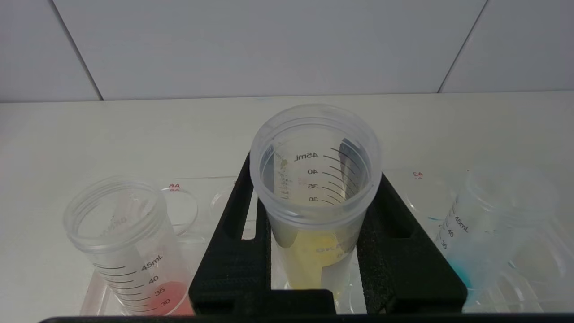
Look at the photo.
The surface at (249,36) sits 27.9 centimetres from the camera.
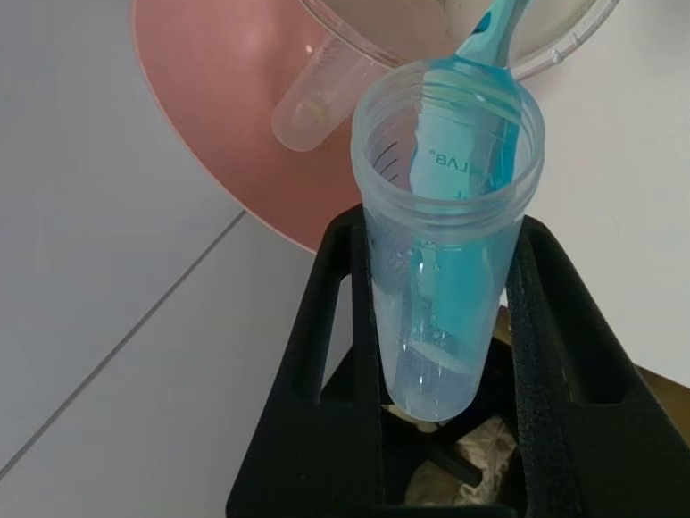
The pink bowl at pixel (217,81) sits 27.1 centimetres from the camera.
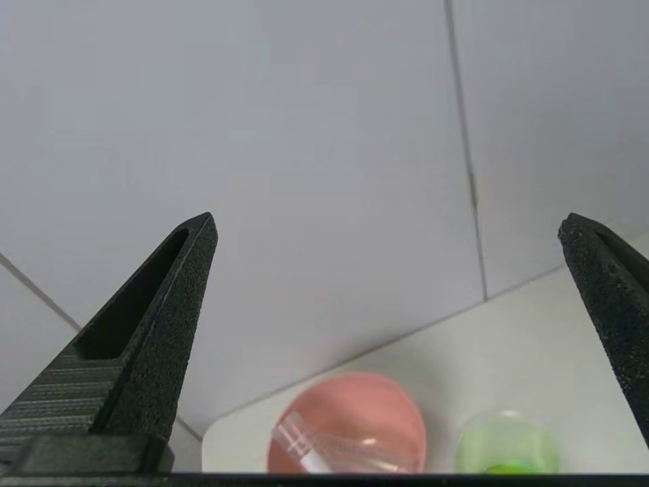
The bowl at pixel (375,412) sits 44.3 centimetres from the camera.
